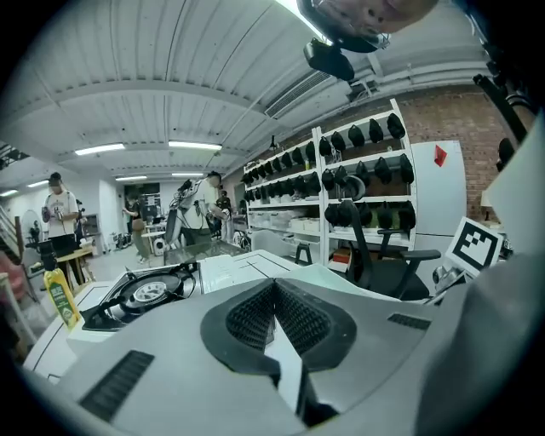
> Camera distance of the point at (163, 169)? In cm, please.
403.0 cm
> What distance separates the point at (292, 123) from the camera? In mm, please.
2340 mm
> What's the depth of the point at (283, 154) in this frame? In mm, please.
2035 mm
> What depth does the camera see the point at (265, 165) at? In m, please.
2.461 m
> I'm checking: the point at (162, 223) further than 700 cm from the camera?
Nope
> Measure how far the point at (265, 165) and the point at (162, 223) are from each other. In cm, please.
339.6 cm
